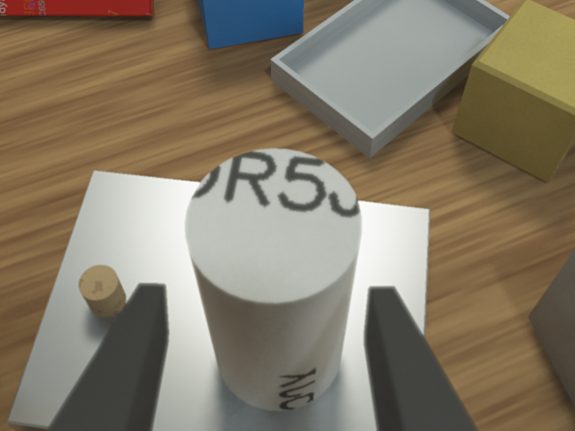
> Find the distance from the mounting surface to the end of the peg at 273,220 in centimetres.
6.0
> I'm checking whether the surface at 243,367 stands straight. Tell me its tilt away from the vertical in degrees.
0
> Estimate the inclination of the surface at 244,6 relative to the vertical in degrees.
0
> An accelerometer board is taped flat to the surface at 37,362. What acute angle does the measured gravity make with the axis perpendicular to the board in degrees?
0
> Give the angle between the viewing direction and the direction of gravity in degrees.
31
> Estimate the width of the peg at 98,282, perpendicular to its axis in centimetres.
0.9
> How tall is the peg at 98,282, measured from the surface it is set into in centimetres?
1.1
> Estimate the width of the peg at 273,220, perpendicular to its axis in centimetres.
3.0
